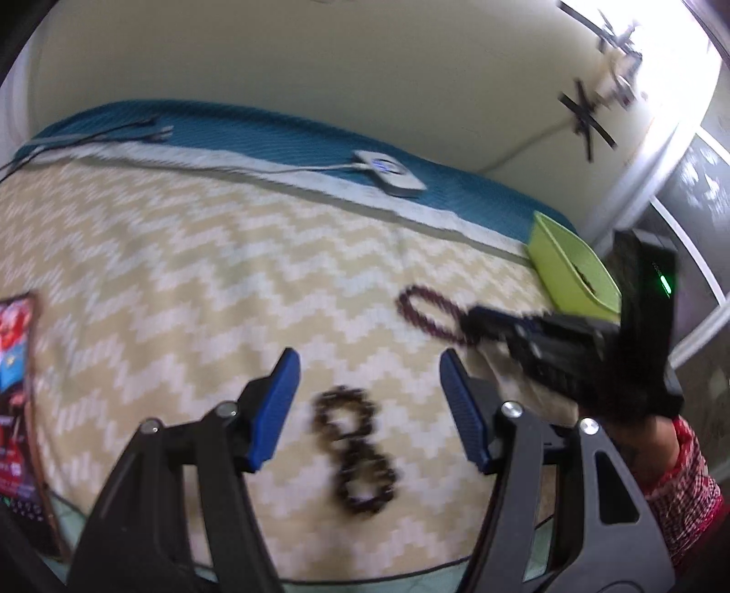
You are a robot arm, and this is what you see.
Need depth of the lime green bin located at (x=570, y=274) from the camera. Measure in centimetres. Format: JSON
=> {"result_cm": 25.2}
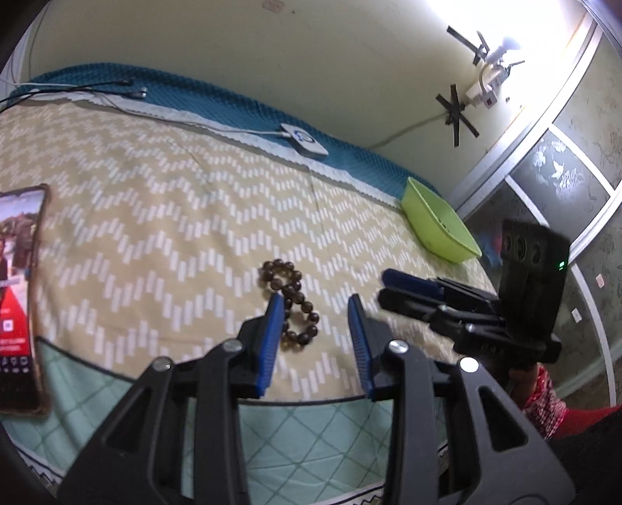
Need depth of the lime green tray located at (x=439, y=229) from the camera. Measure in centimetres. Format: JSON
=> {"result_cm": 33.3}
